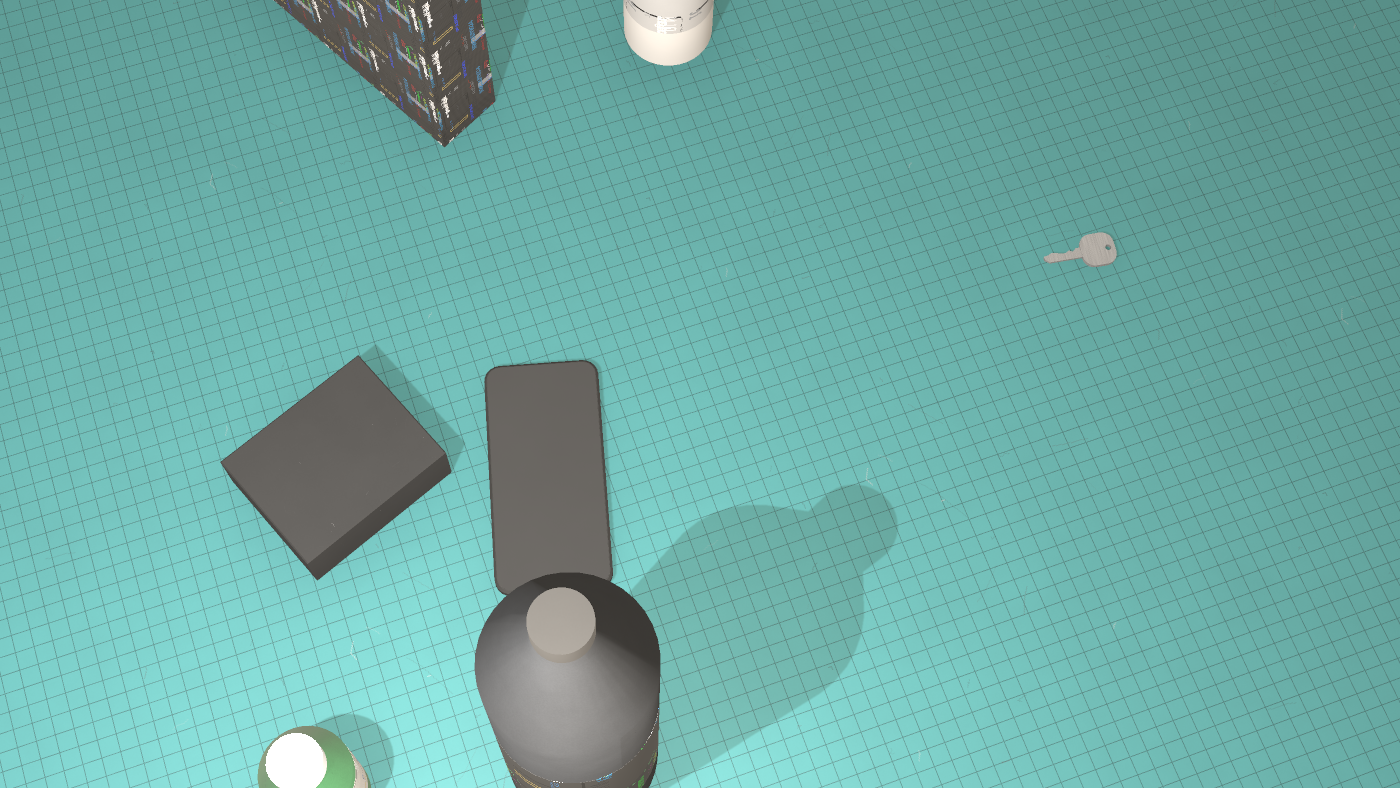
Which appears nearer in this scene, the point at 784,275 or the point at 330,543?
the point at 330,543

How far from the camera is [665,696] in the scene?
1.130 meters

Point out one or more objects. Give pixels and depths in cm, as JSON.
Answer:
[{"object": "box", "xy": [337, 467], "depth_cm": 113.5}, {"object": "bottle", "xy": [572, 684], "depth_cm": 85.2}]

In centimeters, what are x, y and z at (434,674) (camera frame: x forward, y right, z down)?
(113.1, -15.8, 16.7)

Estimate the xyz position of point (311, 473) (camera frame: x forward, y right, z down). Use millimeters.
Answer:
(1134, -231, 47)

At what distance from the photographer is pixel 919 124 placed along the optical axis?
1.273m

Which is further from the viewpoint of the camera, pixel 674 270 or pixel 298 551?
pixel 674 270

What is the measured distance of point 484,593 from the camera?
114.9 centimetres

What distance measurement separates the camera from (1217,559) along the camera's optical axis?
116.9 centimetres

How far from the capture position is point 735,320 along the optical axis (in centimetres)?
121.8

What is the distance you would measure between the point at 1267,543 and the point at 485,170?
1.810ft

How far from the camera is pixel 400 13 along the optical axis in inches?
44.30

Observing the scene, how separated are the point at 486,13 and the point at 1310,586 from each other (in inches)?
25.76

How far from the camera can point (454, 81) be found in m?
1.202

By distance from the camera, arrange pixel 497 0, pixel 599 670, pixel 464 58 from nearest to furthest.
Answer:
1. pixel 599 670
2. pixel 464 58
3. pixel 497 0

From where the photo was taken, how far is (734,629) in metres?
1.145

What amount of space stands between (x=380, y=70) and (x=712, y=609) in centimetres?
41.1

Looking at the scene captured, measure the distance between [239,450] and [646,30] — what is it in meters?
0.380
